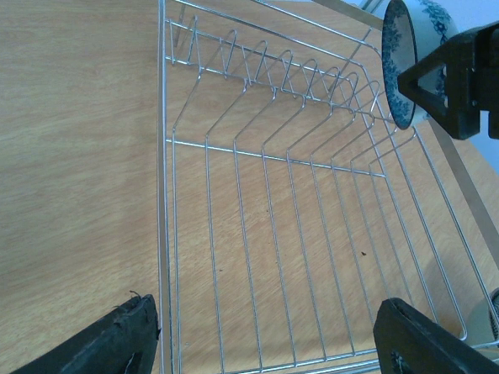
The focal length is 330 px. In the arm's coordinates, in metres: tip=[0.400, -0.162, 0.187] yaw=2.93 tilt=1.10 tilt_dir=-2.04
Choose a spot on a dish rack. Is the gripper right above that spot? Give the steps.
Dish rack: pixel (306, 212)
Spot straight below the gripper: (154, 371)
Offset right in the picture ≈ 0.133 m
Offset up in the picture ≈ 0.166 m
Picture right, in the arm's axes = (cos(yaw), sin(yaw)) = (cos(2.93), sin(2.93)) = (-0.978, 0.210)
Picture up, in the arm's axes = (-sin(yaw), cos(yaw)) = (-0.210, -0.978)
Move = offset right * picture right + offset up * picture up = 0.133 * (-0.978, 0.210) + 0.166 * (-0.210, -0.978) = (-0.165, -0.134) m
Target = tip + move = (0.400, -0.162) + (-0.165, -0.134) = (0.235, -0.296) m
Length of the move = sqrt((-0.165)^2 + (-0.134)^2) = 0.213 m
Lined up (within 0.02 m)? 0.213 >= 0.02, so no
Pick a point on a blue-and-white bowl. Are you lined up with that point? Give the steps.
Blue-and-white bowl: pixel (416, 25)
Spot straight below the gripper: (154, 371)
Offset right in the picture ≈ 0.121 m
Offset up in the picture ≈ 0.231 m
Picture right, in the arm's axes = (cos(yaw), sin(yaw)) = (cos(2.93), sin(2.93)) = (-0.978, 0.210)
Picture up, in the arm's axes = (-sin(yaw), cos(yaw)) = (-0.210, -0.978)
Move = offset right * picture right + offset up * picture up = 0.121 * (-0.978, 0.210) + 0.231 * (-0.210, -0.978) = (-0.167, -0.201) m
Target = tip + move = (0.400, -0.162) + (-0.167, -0.201) = (0.233, -0.363) m
Length of the move = sqrt((-0.167)^2 + (-0.201)^2) = 0.261 m
Lined up (within 0.02 m)? 0.261 >= 0.02, so no
